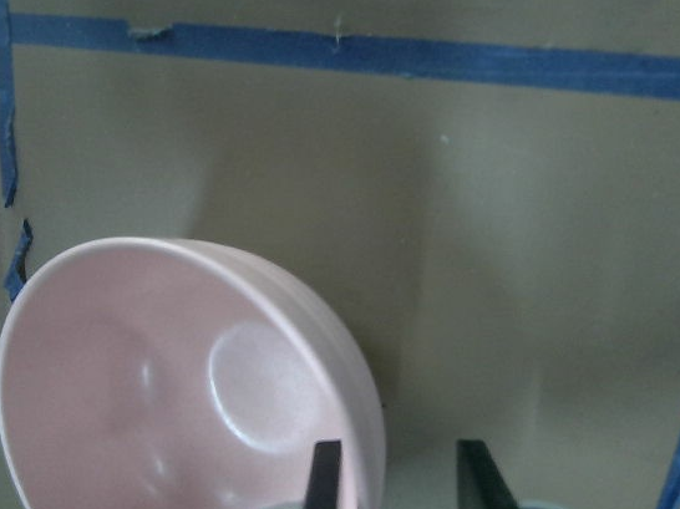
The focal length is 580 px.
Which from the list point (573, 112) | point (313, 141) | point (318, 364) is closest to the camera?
point (318, 364)

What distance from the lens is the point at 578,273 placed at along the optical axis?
157mm

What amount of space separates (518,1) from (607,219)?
60 mm

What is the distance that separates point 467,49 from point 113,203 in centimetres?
12.9

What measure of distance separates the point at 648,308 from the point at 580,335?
1.9 cm

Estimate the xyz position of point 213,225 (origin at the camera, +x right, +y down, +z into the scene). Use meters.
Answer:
(-0.042, -0.009, 0.192)

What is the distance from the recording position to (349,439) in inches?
4.91

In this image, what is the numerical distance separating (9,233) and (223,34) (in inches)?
4.66

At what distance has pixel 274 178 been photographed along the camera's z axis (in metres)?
0.181

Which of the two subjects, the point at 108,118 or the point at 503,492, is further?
the point at 108,118

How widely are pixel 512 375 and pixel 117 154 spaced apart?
147 millimetres

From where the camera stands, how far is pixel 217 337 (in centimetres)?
19.9

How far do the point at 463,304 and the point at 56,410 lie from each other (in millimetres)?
127

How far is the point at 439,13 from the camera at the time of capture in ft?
0.503

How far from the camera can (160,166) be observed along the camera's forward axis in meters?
0.194

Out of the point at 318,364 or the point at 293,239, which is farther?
the point at 293,239

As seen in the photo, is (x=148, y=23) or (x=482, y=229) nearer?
(x=482, y=229)

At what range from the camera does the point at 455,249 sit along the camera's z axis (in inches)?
6.57

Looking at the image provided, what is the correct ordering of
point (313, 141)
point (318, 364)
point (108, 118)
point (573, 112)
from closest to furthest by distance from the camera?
point (318, 364)
point (573, 112)
point (313, 141)
point (108, 118)

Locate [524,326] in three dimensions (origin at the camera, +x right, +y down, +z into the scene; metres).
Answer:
(0.053, 0.021, 0.165)

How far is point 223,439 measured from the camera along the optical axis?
0.207 metres

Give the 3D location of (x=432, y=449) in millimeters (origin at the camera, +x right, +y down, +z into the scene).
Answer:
(30, 63, 185)

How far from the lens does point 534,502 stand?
0.172 meters
